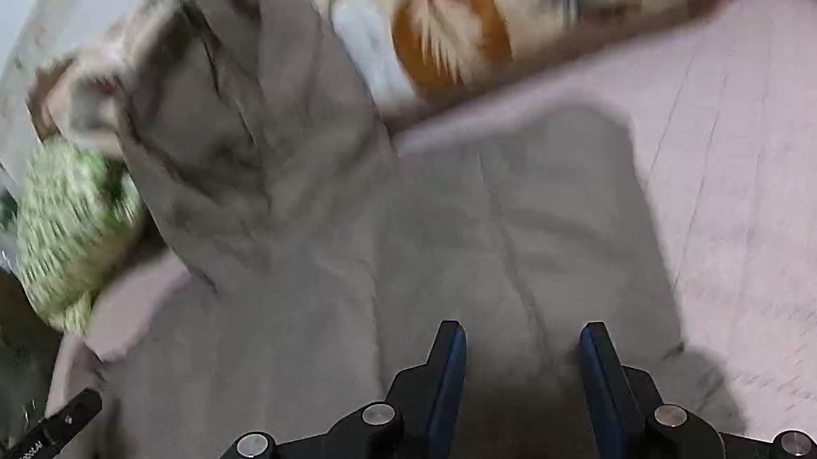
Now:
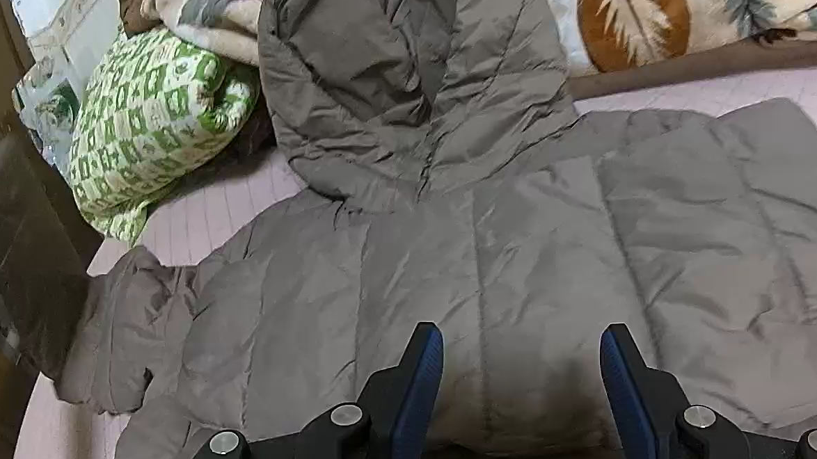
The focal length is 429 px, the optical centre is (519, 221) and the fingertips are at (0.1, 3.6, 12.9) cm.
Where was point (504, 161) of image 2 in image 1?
[318, 221]
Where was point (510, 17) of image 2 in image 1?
[305, 78]
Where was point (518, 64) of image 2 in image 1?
[321, 120]
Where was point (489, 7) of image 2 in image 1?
[286, 74]
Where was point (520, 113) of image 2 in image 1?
[328, 169]
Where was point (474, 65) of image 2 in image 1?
[283, 132]
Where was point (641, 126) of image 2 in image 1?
[439, 160]
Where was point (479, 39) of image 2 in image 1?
[282, 107]
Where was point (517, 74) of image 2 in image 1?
[321, 131]
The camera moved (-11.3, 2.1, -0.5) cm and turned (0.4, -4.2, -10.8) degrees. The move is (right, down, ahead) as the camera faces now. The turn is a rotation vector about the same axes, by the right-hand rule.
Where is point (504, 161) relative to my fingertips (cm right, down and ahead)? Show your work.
Match in image 1: (318, 221)
Lens distortion: too large to triangulate
Depth ≈ 30.8 cm
Right of the camera = (x - centre x) × depth / focal length = (504 - 519) × 30.8 / 429 = -1.1 cm
Down from the camera = (y - centre y) × depth / focal length = (161 - 221) × 30.8 / 429 = -4.3 cm
Offset = (right, down, depth) - fingertips = (-1.1, -4.3, 30.8) - (0.1, 3.6, 12.9) = (-1.2, -7.9, 17.9) cm
If I closed now, would that point be between the fingertips? no
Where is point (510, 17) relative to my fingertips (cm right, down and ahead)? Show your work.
Match in image 1: (305, 78)
Lens distortion: too large to triangulate
Depth ≈ 30.5 cm
Right of the camera ≈ -0.7 cm
Down from the camera ≈ -15.8 cm
Offset = (right, down, depth) - fingertips = (-0.7, -15.8, 30.5) - (0.1, 3.6, 12.9) = (-0.8, -19.4, 17.6) cm
If I closed now, would that point be between the fingertips? no
